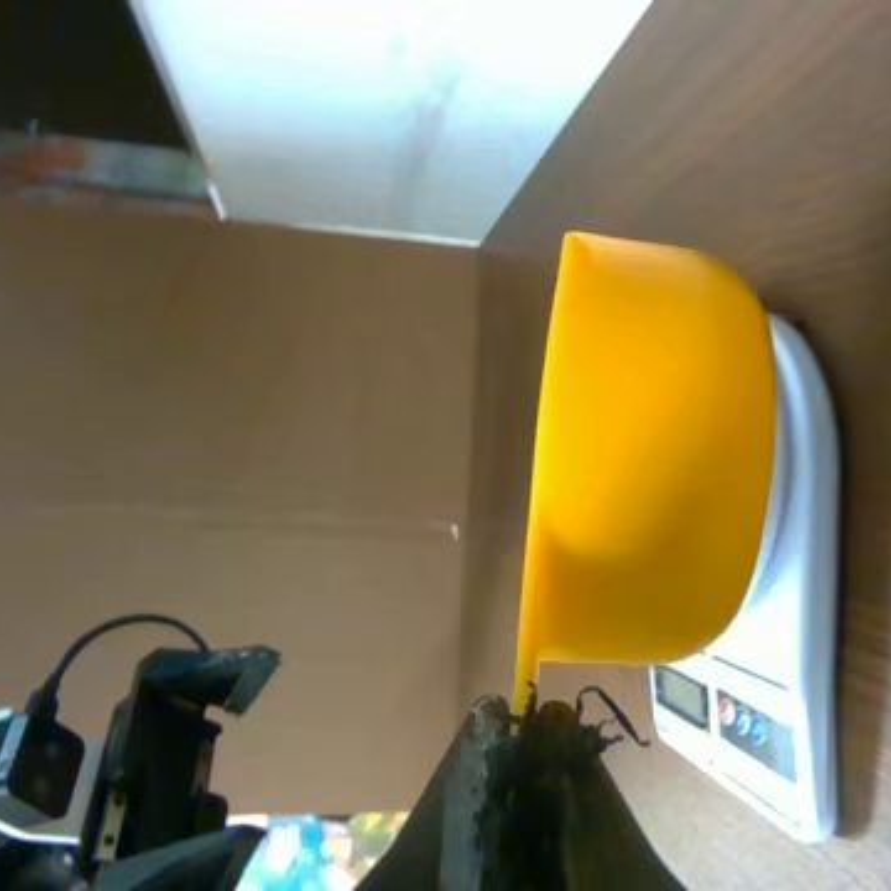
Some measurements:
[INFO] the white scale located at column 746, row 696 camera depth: 35cm
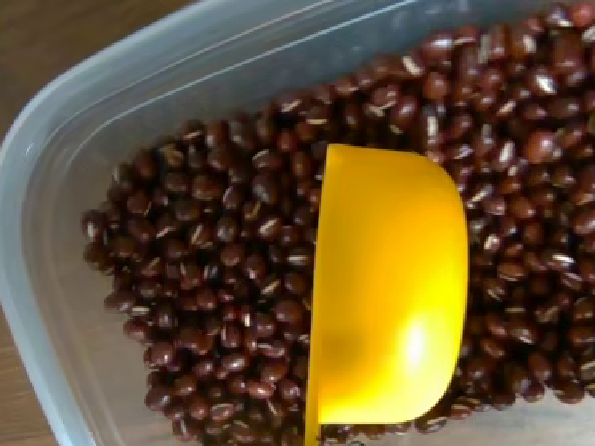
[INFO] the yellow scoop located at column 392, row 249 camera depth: 10cm
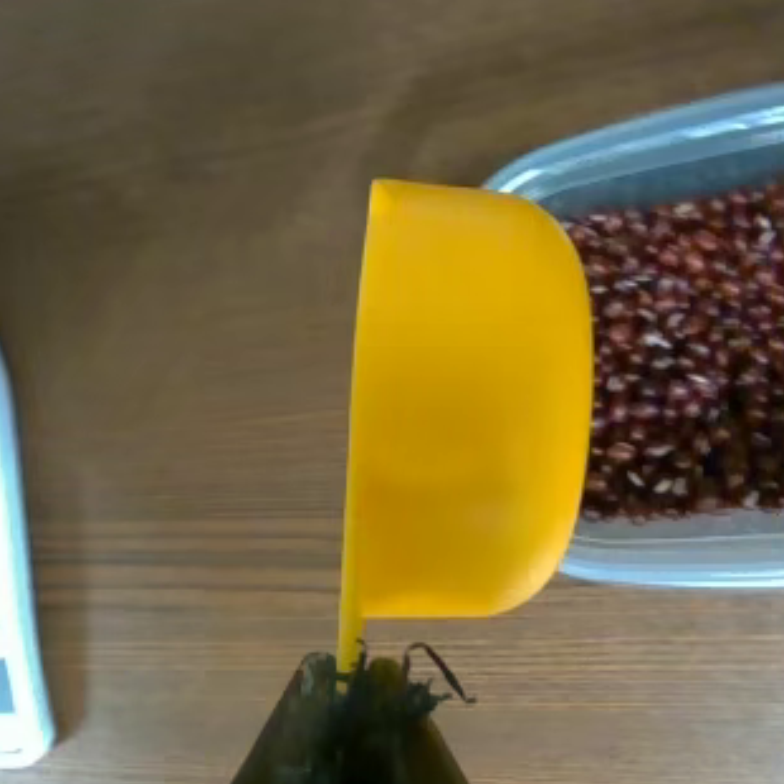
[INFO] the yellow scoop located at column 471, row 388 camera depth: 10cm
